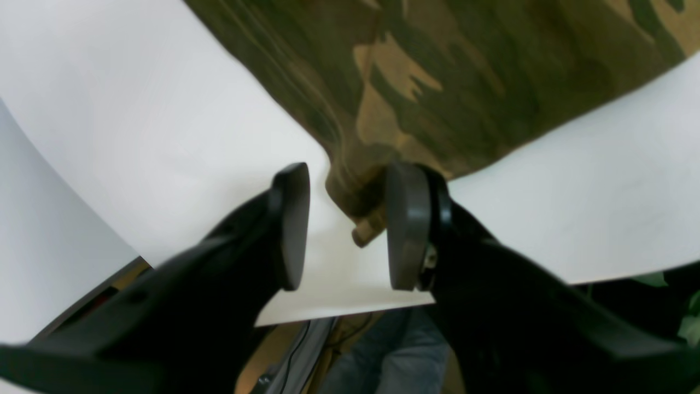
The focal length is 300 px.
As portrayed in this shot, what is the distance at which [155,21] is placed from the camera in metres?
0.14

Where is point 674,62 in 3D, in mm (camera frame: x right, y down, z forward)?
(85, -37, 78)

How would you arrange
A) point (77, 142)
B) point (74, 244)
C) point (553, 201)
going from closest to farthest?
point (553, 201) < point (77, 142) < point (74, 244)

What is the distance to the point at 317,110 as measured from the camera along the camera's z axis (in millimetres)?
135

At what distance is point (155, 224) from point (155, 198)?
0.141 feet

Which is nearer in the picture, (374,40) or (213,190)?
(374,40)

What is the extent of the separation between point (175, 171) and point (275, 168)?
9.8 centimetres

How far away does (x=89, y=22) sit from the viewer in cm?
16.6

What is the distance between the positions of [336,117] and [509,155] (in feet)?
0.24

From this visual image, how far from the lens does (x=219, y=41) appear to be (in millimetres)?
134

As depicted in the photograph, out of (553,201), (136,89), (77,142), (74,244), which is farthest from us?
(74,244)

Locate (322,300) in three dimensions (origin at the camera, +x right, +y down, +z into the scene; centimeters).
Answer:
(-2.6, 7.7, 22.7)

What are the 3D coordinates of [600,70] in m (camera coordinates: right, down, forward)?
(0.071, -0.038, 0.086)

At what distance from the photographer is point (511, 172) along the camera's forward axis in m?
0.12

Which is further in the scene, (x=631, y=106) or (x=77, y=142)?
(x=77, y=142)

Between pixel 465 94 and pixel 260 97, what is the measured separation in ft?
0.31

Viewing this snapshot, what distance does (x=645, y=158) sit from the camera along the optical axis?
96 millimetres

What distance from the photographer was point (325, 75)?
0.410ft

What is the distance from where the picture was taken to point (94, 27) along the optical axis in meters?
0.17

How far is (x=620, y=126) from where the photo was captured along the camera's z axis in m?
0.09

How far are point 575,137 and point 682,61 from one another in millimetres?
31

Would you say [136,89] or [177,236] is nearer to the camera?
[136,89]

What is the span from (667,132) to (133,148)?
297 mm
